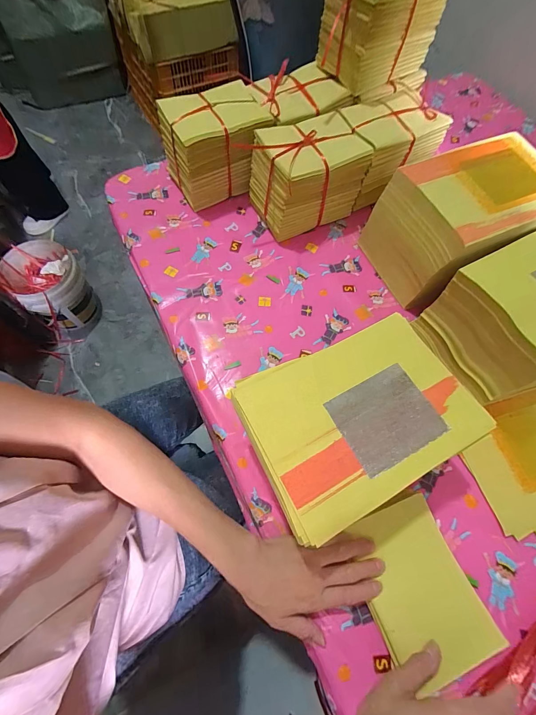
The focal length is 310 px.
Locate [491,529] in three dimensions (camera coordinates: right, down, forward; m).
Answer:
(0.290, 0.224, 0.413)

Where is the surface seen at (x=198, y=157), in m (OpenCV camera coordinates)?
(-0.116, -0.330, 0.516)

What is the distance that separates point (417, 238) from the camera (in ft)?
1.503

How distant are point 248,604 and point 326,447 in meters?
0.192

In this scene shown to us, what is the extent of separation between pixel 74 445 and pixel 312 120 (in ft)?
1.949

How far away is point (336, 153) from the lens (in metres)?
0.503

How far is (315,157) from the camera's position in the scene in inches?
19.19

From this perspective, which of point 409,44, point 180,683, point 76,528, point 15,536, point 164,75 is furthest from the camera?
point 164,75

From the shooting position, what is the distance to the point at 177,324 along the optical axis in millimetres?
502

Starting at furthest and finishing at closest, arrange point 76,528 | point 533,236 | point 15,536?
point 533,236
point 76,528
point 15,536

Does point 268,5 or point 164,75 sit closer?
point 268,5

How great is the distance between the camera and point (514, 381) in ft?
1.322

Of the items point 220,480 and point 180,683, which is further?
point 180,683

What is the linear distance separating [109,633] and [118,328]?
3.875 ft

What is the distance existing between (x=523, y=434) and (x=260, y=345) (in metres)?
0.412

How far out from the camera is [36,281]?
3.827 feet

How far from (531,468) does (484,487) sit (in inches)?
3.24

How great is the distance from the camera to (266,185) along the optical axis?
1.748 feet

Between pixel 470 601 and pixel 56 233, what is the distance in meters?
1.889

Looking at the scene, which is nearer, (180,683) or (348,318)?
(348,318)

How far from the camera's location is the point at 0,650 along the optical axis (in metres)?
0.177

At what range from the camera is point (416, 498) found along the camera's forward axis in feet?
1.320

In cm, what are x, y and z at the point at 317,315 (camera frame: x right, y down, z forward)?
(8.2, -7.1, 52.8)
